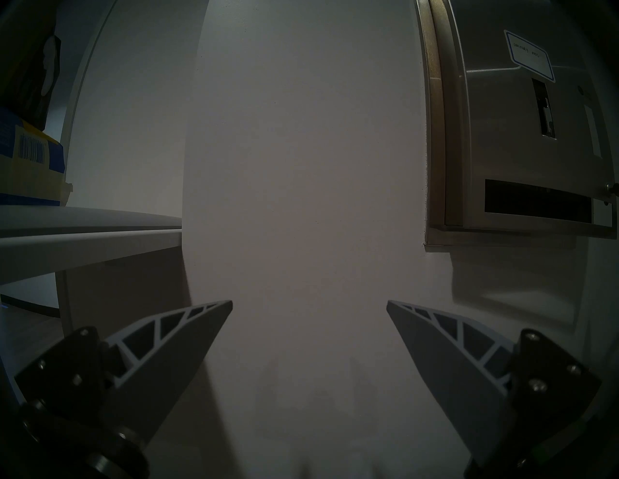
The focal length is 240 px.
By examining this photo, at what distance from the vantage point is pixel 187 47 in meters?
0.477

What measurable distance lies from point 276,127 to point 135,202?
42.4 centimetres

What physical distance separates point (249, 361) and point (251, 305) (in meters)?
0.067

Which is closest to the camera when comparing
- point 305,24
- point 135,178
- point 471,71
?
point 471,71

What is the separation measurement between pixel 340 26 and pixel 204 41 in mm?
166

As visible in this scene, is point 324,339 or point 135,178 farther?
point 135,178

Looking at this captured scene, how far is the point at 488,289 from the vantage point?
29.8cm

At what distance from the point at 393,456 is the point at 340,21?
0.613 m

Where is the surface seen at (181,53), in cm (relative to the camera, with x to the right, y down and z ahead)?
(-30.7, -45.0, 47.6)

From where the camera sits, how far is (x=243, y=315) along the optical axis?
259 millimetres

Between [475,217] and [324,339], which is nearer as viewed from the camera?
[475,217]

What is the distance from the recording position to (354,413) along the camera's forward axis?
0.928 feet

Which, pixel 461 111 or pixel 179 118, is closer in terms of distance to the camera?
pixel 461 111

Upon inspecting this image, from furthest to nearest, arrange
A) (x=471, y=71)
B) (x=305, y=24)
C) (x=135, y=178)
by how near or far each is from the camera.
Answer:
(x=135, y=178), (x=305, y=24), (x=471, y=71)

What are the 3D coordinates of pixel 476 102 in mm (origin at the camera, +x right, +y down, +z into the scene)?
(183, -151, 222)

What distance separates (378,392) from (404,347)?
0.228 feet

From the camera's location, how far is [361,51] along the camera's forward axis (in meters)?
0.259

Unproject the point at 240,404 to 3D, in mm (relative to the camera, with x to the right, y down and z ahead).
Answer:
(-83, 200, 264)

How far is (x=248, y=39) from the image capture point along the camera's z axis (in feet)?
0.793

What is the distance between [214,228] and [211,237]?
0.010m

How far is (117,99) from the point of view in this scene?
1.519ft

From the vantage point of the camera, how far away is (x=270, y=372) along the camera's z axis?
0.266 m

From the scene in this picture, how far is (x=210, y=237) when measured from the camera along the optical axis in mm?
250
